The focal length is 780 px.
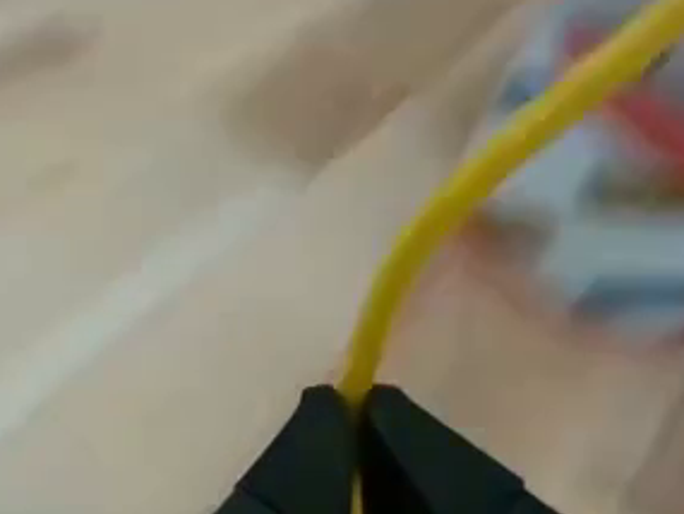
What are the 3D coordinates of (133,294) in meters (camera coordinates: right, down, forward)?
(-0.045, 0.008, 0.165)

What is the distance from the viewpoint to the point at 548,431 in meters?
0.183

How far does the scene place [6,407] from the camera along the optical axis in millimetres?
139

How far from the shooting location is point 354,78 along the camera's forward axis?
244 millimetres

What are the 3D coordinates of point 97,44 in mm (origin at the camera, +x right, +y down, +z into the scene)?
(-68, -59, 212)

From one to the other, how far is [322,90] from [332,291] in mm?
75

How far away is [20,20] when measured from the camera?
0.680 ft

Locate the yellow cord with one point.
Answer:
(570, 82)

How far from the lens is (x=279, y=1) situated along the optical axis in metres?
0.258

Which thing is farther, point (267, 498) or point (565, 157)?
point (565, 157)

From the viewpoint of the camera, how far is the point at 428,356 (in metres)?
0.184

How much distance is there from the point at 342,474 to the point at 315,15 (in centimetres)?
20.8

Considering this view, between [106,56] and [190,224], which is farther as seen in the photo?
[106,56]

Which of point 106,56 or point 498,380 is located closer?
point 498,380

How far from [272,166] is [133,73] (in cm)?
4.7

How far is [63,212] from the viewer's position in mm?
172

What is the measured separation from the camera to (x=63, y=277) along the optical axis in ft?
0.528

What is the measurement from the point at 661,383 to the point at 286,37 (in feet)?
0.481
